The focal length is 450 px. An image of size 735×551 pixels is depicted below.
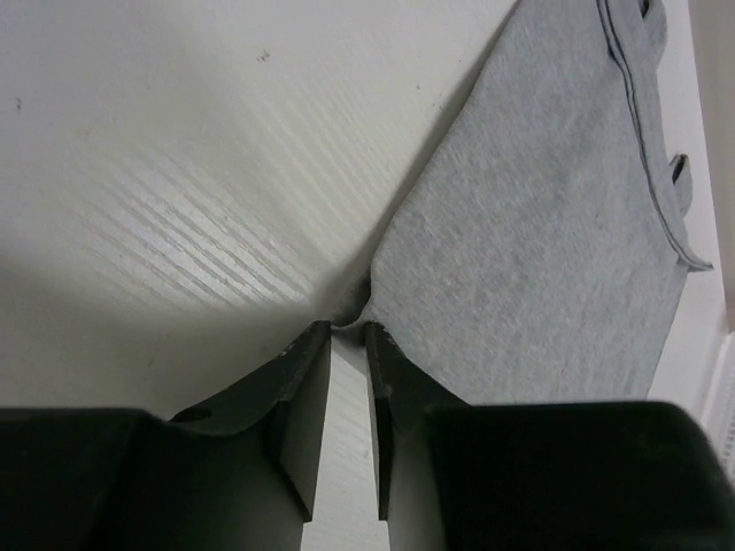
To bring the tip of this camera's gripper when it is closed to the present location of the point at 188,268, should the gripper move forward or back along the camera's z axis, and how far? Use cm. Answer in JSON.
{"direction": "back", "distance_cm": 2.9}

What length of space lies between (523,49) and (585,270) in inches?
5.80

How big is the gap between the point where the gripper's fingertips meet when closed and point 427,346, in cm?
5.6

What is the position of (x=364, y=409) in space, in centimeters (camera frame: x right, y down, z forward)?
(0.2, 4.9, 17.2)

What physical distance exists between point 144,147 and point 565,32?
232mm

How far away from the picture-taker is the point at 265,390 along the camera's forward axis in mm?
87

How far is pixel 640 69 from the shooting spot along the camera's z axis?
298 mm

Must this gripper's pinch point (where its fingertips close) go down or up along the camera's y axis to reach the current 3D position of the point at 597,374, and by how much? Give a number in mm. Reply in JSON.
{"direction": "down", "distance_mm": 53}

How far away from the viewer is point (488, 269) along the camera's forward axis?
21.7cm

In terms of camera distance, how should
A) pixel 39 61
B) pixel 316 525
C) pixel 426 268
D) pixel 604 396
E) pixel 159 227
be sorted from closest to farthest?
pixel 39 61 → pixel 159 227 → pixel 316 525 → pixel 426 268 → pixel 604 396

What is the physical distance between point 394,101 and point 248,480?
14.4cm

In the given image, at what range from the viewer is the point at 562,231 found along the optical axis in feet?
0.860

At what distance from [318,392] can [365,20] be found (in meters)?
0.122

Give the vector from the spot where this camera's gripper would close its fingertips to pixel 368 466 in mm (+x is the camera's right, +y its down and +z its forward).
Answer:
(8, 57, 28)

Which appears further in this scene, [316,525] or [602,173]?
[602,173]

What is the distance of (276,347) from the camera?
14.3 centimetres

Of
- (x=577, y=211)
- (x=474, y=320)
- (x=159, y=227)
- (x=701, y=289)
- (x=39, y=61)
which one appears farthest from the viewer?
(x=701, y=289)

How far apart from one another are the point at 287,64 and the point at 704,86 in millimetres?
477

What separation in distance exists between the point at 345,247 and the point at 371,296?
22mm

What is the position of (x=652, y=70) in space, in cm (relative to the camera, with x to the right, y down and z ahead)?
(20.8, -15.0, 31.4)

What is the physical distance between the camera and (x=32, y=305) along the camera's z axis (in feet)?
0.323

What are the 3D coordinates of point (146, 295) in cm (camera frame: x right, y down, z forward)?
(-5.5, 0.4, 11.4)

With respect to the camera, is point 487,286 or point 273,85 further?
point 487,286

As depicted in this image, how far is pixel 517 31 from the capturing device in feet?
0.686

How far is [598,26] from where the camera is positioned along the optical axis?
26.4 cm

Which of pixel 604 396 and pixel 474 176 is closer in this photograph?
pixel 474 176

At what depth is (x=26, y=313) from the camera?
9.8 cm
